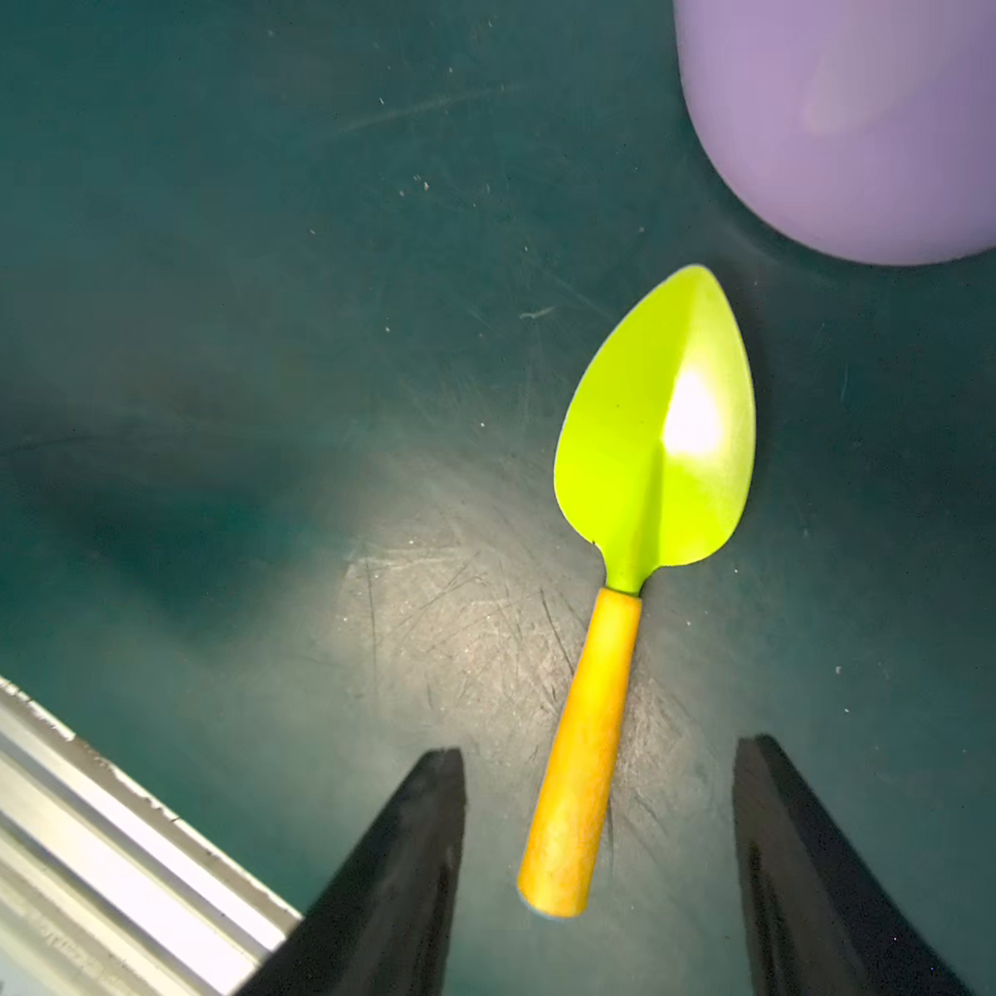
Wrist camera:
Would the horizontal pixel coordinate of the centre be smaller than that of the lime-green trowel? yes
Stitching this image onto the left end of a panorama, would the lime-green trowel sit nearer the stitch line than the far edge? yes
